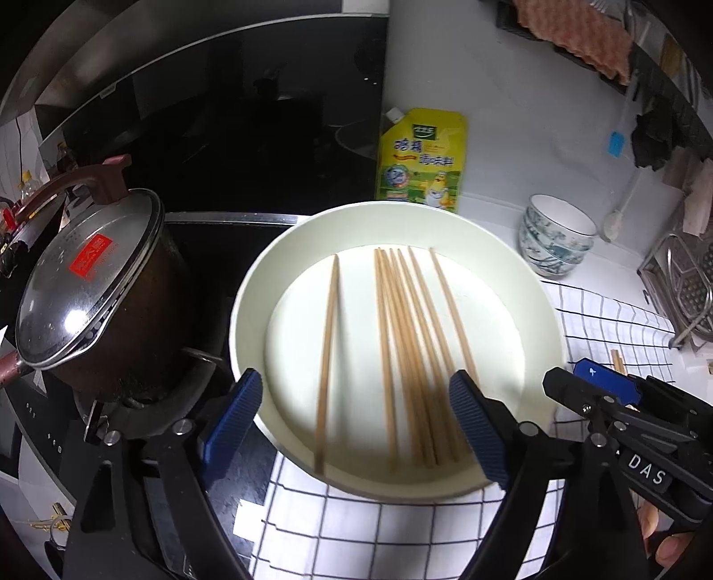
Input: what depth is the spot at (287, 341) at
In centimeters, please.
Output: 24.6
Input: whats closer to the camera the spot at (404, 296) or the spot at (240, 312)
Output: spot at (240, 312)
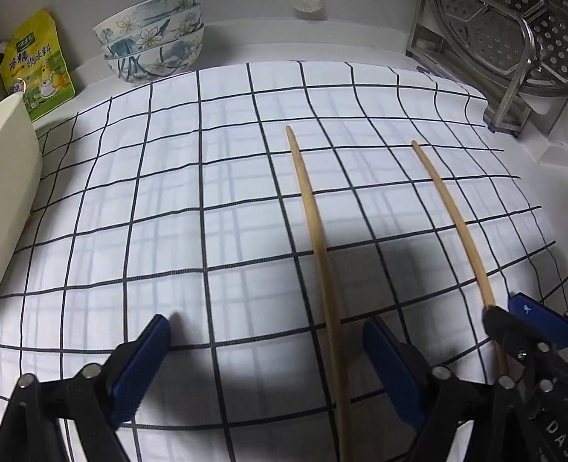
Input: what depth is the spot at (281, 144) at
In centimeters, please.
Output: 17.9
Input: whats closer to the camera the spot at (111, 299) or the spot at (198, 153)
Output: spot at (111, 299)
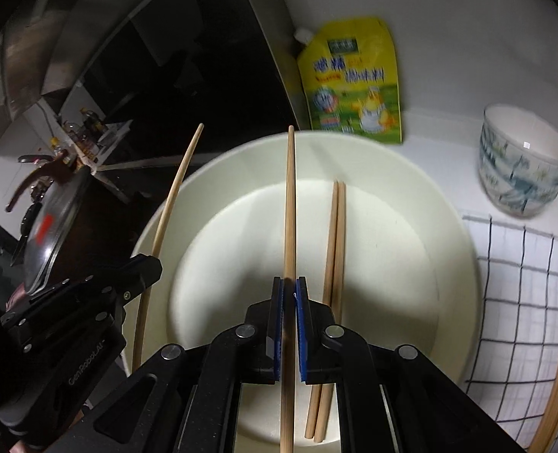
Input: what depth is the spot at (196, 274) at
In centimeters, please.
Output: 23.6
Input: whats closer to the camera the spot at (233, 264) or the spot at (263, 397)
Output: spot at (263, 397)
